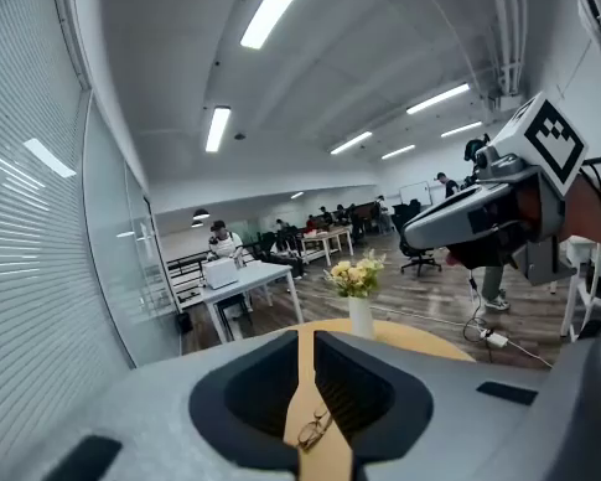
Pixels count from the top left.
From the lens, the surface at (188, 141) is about 344 centimeters away.
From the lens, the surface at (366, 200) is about 605 centimeters away.
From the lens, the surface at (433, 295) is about 195 centimeters away.
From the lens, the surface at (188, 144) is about 351 centimeters away.
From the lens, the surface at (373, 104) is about 363 centimeters away.
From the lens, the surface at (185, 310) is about 364 centimeters away.
